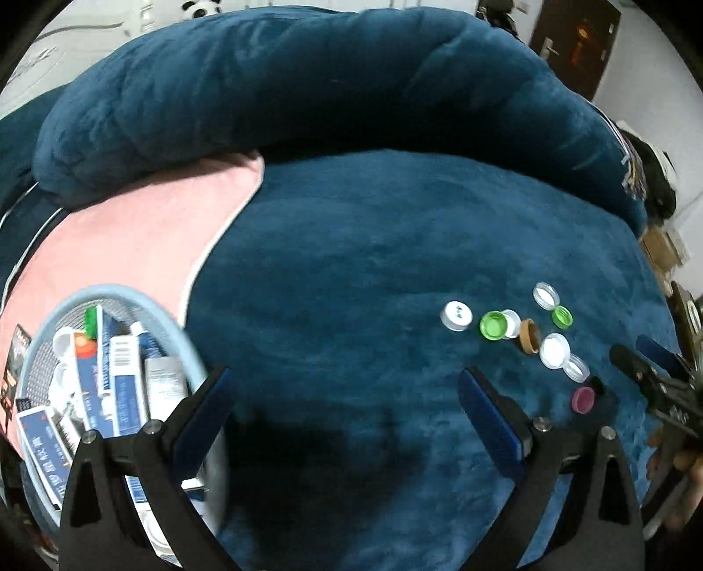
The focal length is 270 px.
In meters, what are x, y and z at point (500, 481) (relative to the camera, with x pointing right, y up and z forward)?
(0.141, -0.177, 0.179)

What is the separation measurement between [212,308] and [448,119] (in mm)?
466

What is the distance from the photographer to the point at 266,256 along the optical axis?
297 millimetres

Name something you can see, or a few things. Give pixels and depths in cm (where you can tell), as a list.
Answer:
- pink towel (132,237): 29.6 cm
- brown cap (530,336): 24.2 cm
- light blue mesh basket (132,303)
- dark blue blanket (352,272): 29.4 cm
- white cap (456,315): 25.7 cm
- green cap (493,325): 25.4 cm

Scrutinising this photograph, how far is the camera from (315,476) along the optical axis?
0.599ft

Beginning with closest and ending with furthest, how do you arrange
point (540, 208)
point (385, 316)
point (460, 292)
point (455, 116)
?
point (385, 316) → point (460, 292) → point (455, 116) → point (540, 208)

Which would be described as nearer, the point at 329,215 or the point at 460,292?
the point at 460,292

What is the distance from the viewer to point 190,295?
255mm

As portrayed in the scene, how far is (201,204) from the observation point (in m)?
0.346

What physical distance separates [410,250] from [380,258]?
4.3cm

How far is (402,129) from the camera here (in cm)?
40.9

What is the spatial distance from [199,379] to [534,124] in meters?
0.630

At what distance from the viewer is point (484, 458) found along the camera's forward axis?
0.194 meters

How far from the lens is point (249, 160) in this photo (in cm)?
40.6

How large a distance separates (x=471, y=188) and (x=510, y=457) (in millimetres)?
458

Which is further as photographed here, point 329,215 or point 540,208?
point 540,208

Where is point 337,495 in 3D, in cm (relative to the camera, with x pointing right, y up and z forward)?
(-1.1, -16.4, 17.5)

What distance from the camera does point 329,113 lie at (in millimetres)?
350
